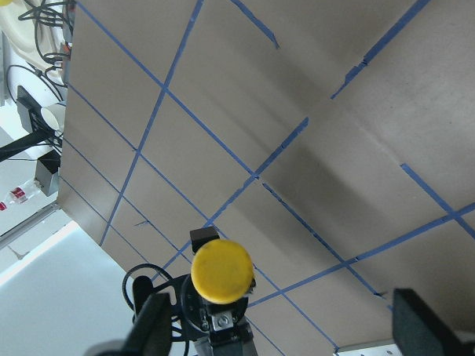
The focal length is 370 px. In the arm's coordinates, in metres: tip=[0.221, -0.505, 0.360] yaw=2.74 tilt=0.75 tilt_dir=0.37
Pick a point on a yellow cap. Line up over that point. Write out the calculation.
Yellow cap: pixel (222, 266)
Spot straight below the gripper: (442, 59)
Gap right in the picture ≈ -0.105 m
Gap up in the picture ≈ -0.128 m
Picture right, in the arm's axes = (cos(yaw), sin(yaw)) = (cos(2.74), sin(2.74)) = (-0.920, 0.391)
Picture up, in the arm's axes = (-sin(yaw), cos(yaw)) = (-0.391, -0.920)
Move = gap right · picture right + gap up · picture up = -0.105 · (-0.920, 0.391) + (-0.128) · (-0.391, -0.920) = (0.147, 0.077) m
New position = tip + move = (0.221, -0.505) + (0.147, 0.077) = (0.368, -0.428) m
Distance to move = √(0.147² + 0.077²) = 0.166 m
Lined up before the move (within 0.02 m)? 0.166 ≥ 0.02, so no
